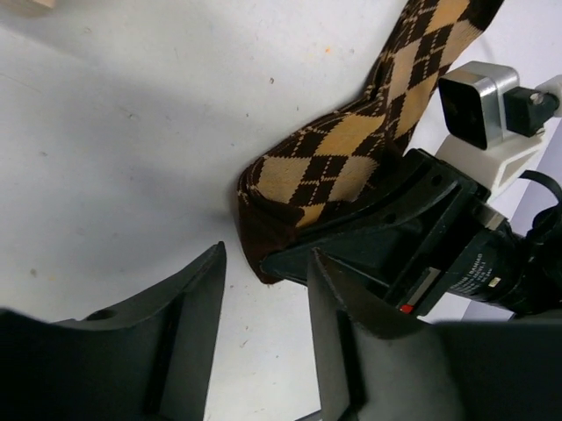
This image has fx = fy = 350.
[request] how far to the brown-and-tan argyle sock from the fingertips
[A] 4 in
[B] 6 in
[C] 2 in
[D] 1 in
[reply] A
